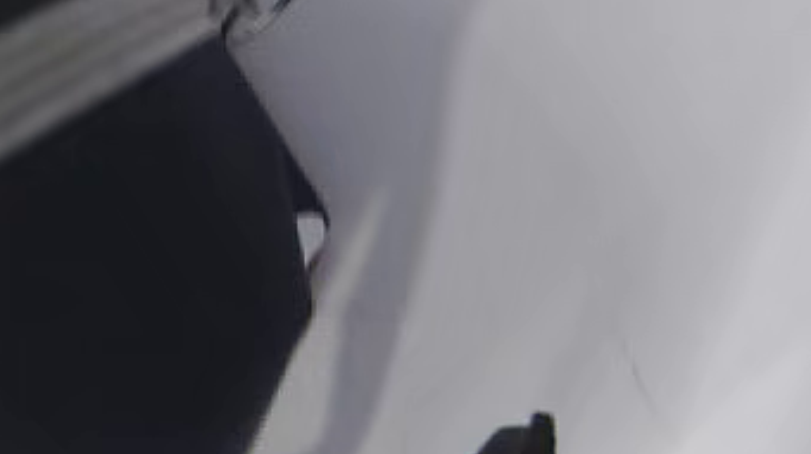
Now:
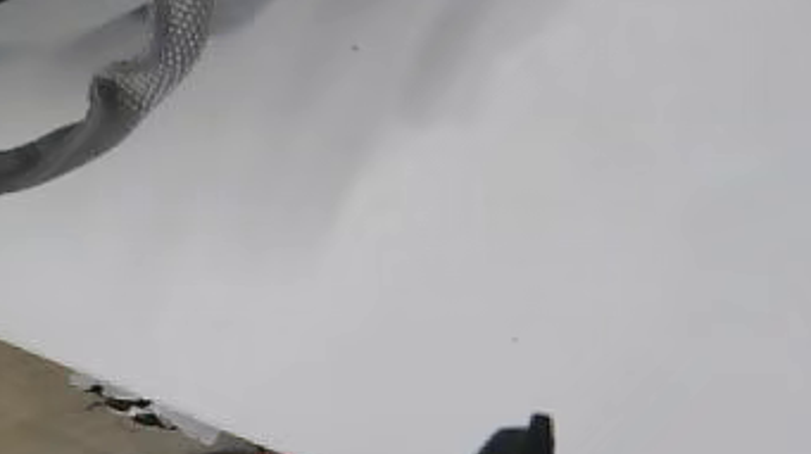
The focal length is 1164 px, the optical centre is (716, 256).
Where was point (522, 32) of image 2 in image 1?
out of view
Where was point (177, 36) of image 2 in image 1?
out of view
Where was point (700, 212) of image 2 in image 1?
out of view
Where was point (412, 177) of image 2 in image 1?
out of view
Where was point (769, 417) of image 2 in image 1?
out of view
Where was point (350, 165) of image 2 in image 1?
out of view
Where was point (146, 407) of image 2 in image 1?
out of view
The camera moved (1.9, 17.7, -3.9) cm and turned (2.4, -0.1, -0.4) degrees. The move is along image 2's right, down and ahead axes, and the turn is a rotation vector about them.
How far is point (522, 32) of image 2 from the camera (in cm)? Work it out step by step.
In image 1: out of view, so can't triangulate
Depth ≈ 37.8 cm
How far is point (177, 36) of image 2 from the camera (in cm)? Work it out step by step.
In image 1: out of view, so can't triangulate
Depth ≈ 29.2 cm
